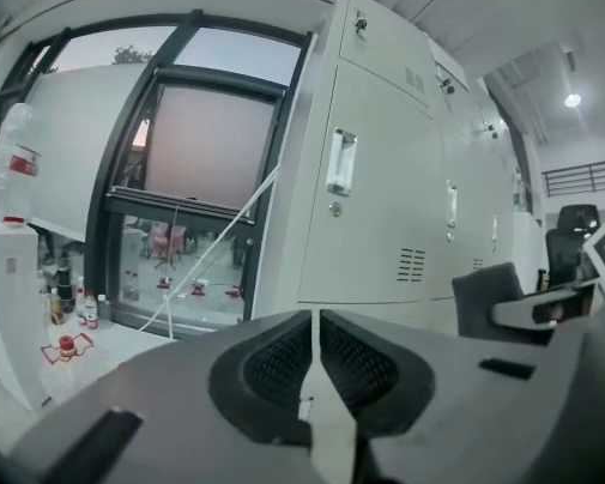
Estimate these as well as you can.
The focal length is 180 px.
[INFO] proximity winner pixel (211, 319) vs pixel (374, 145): Pixel (374, 145).
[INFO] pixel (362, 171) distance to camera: 262mm.
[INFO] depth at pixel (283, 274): 241mm.
